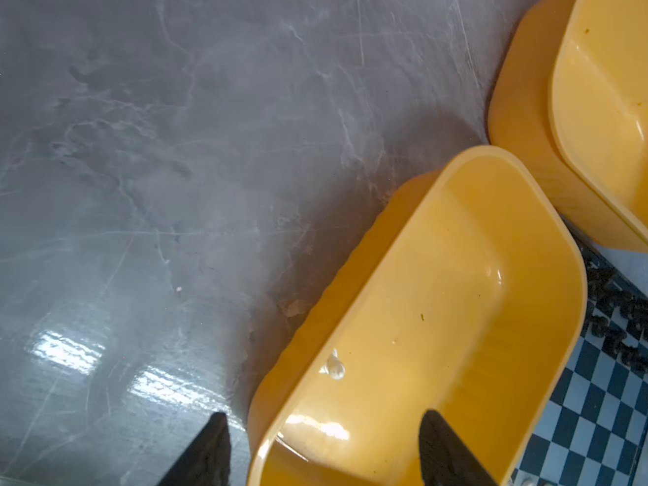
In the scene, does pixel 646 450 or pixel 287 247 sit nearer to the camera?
pixel 287 247

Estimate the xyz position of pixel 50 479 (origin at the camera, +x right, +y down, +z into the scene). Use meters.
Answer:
(-0.143, 0.116, 0.176)

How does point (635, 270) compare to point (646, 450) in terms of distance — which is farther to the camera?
point (646, 450)

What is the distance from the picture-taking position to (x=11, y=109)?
0.16 metres

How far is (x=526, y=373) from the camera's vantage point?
241mm

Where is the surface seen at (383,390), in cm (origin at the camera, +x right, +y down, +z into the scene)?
(4.5, 10.4, 24.9)

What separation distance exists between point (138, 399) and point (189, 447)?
0.447ft

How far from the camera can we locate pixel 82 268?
6.91 inches

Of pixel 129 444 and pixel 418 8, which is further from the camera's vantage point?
pixel 418 8

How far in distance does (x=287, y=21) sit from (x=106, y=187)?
0.467ft

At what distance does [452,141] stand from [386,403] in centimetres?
19.8

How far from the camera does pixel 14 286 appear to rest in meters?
0.17

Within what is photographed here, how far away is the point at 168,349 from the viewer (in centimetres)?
19.4

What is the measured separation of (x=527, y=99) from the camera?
0.23m

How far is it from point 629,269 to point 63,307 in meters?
0.52

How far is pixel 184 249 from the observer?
0.19 metres

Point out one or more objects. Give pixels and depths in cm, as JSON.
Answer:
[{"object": "table", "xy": [71, 157], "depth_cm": 17.1}]

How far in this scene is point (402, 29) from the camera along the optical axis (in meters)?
0.24
